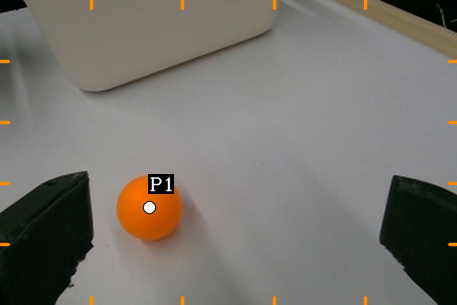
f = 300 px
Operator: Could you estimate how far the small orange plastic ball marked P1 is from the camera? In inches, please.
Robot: About 7 inches.
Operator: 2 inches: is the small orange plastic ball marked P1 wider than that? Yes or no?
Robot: No.
